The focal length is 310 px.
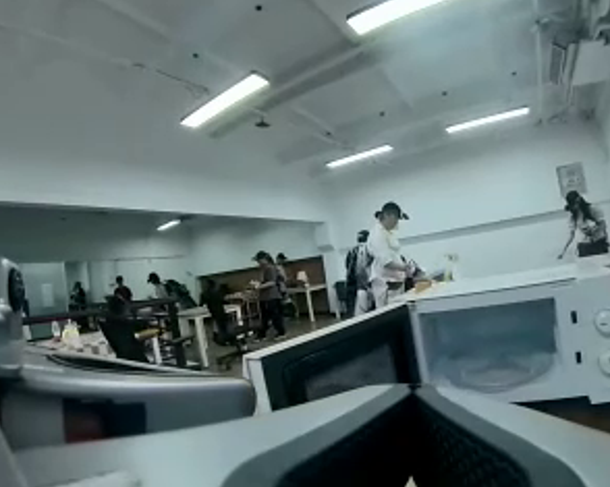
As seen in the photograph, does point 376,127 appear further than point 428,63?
Yes

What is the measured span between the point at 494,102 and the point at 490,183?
1385mm

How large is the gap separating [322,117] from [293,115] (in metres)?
0.519

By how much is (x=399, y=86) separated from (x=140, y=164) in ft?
12.444

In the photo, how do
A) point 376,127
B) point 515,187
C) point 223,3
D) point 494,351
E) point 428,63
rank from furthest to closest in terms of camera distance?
point 376,127, point 515,187, point 428,63, point 223,3, point 494,351

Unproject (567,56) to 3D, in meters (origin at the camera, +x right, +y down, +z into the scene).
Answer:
(2.674, -2.108, 2.284)

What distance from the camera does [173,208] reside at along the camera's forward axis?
15.544 feet

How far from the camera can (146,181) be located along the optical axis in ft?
14.723

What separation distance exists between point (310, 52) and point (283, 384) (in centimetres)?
409.7

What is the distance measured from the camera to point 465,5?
96.95 inches

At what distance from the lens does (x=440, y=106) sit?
178.56 inches

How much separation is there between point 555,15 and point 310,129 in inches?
155.90

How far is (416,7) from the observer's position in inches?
76.53

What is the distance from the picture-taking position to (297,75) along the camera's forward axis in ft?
13.123

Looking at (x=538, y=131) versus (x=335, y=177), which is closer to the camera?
(x=538, y=131)

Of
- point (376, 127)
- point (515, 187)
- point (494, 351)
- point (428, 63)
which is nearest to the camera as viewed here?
point (494, 351)

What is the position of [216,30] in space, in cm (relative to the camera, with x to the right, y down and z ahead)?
(-112.5, -233.1, 327.3)

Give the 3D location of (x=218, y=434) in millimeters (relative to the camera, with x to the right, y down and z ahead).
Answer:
(-25, 49, 80)

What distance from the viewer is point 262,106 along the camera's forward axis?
14.906ft

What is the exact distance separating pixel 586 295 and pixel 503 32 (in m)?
3.841

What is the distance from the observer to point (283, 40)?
11.356 ft

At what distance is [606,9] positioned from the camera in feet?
4.625

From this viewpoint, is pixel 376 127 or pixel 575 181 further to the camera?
pixel 376 127
